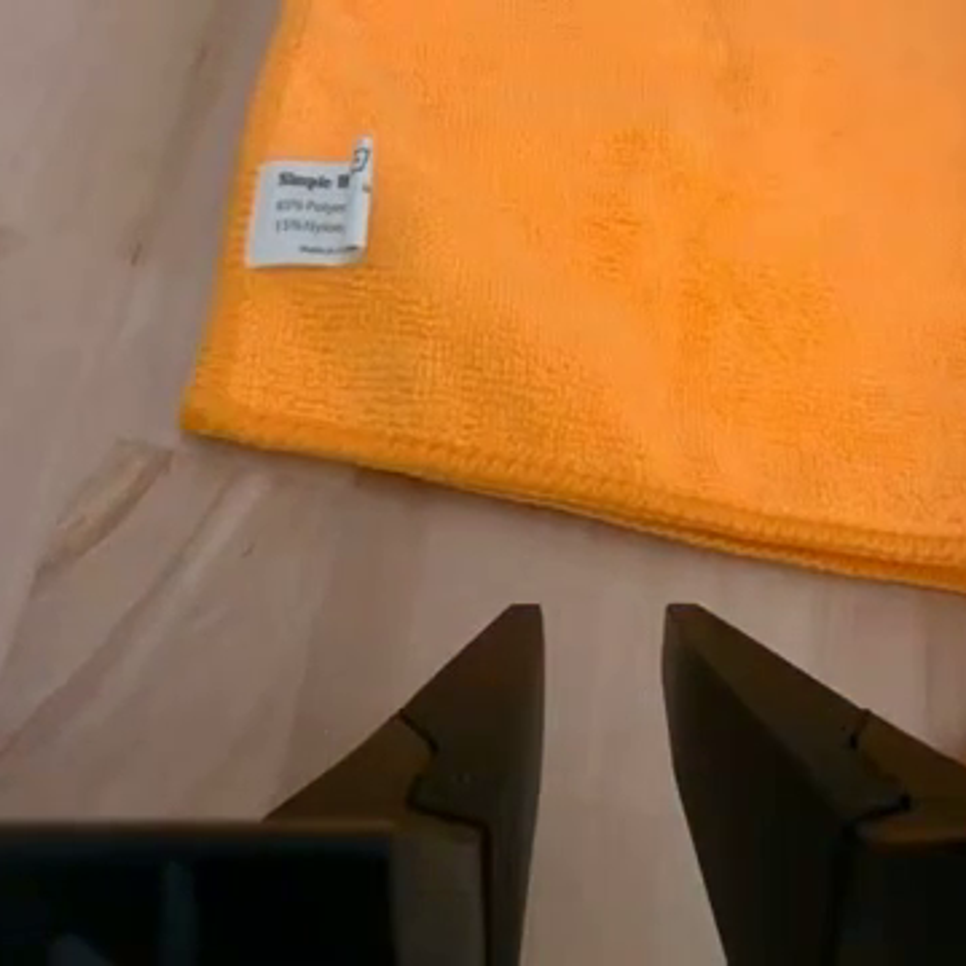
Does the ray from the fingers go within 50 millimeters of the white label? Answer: No.
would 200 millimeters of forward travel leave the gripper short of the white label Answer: No.
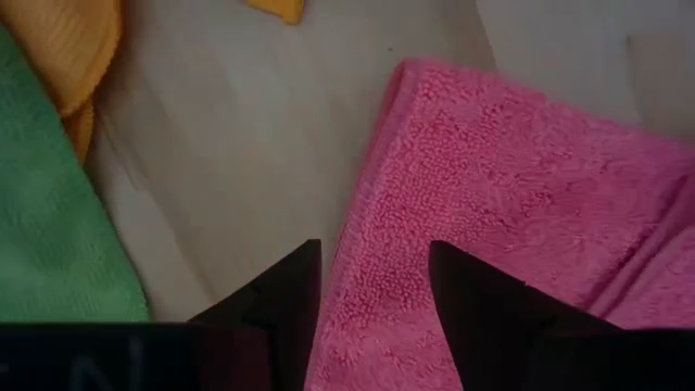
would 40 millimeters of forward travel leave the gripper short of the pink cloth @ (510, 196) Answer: No.
